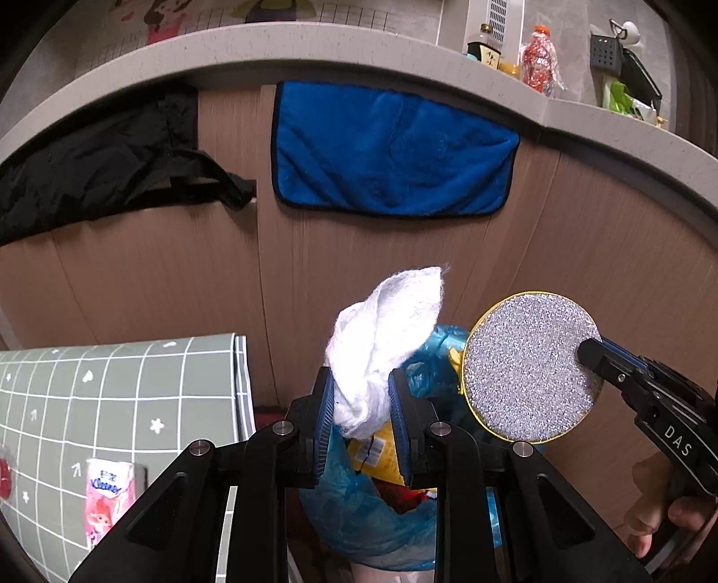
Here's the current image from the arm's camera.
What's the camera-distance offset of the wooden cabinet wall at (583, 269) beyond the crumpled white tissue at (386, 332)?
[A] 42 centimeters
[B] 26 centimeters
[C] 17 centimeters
[C] 17 centimeters
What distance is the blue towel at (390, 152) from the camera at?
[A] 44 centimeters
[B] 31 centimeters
[B] 31 centimeters
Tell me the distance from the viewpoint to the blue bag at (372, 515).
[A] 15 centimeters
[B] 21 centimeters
[A] 15 centimeters
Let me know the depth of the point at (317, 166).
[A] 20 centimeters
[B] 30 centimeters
[B] 30 centimeters
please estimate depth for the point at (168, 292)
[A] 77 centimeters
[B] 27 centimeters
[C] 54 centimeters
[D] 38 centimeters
[D] 38 centimeters
